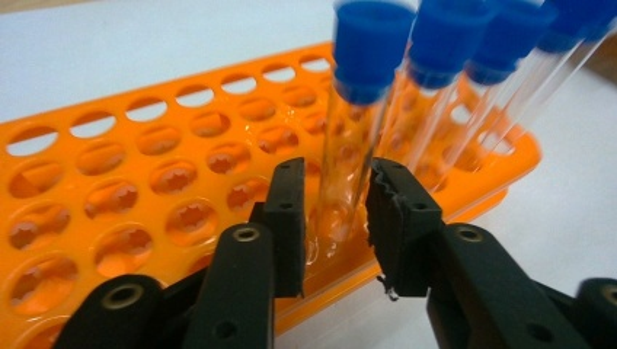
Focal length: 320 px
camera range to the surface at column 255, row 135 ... 5.5 inches
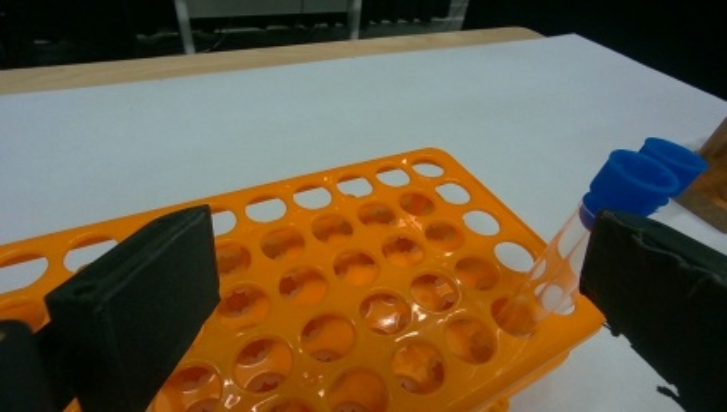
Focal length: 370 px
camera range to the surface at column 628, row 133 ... 14.4 inches
